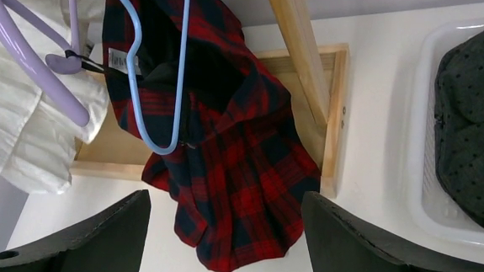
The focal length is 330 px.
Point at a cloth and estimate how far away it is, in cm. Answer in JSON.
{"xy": [464, 73], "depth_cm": 36.8}
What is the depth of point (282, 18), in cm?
28.3
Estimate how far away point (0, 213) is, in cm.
73.8
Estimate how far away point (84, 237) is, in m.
0.090
